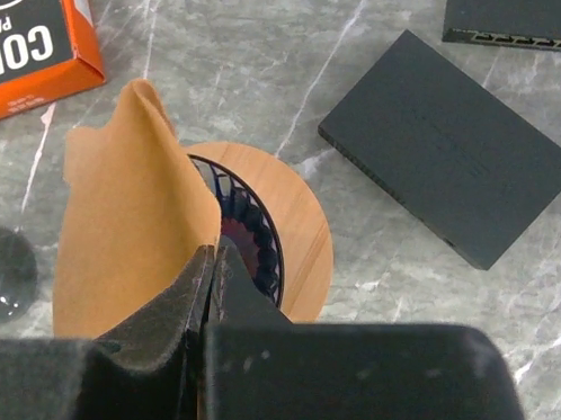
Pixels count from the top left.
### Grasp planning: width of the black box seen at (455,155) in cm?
Approximately 10.1cm.

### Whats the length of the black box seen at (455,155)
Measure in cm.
Approximately 15.6cm.

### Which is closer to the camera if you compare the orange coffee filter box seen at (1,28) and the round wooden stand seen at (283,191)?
The round wooden stand.

